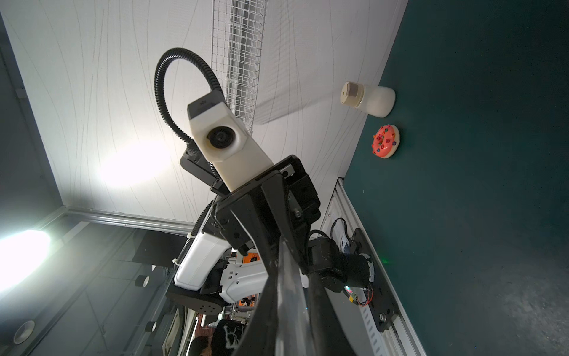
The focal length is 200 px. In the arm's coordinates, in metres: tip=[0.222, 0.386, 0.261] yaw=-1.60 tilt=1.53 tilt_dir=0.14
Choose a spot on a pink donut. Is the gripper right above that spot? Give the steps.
Pink donut: at (385, 141)
Where the gripper would land: right of the image
Gap right in the image ≈ -0.045 m
Gap up in the image ≈ 0.328 m
Image right, in the arm's axes = (cos(yaw), sin(yaw)) = (cos(-1.60), sin(-1.60)) = (-0.029, -1.000)
Image up, in the arm's axes = (-sin(yaw), cos(yaw)) = (1.000, -0.029)
Move = gap right × image right + gap up × image up = -0.045 × (-0.029, -1.000) + 0.328 × (1.000, -0.029) = (0.329, 0.035) m
Target = tip + move = (0.222, 0.386) + (0.329, 0.035) = (0.551, 0.421) m
Length of the move = √(0.329² + 0.035²) = 0.331 m
Lined up (within 0.02 m)? 0.331 ≥ 0.02, so no
